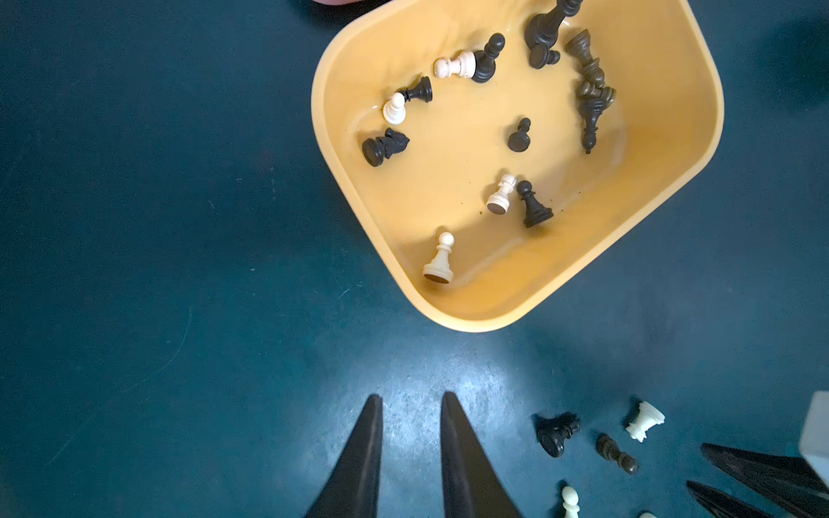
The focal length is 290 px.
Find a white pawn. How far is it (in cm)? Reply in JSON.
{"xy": [435, 270], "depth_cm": 19.1}
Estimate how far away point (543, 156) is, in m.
0.227
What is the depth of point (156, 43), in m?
0.180
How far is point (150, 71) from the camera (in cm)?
17.9
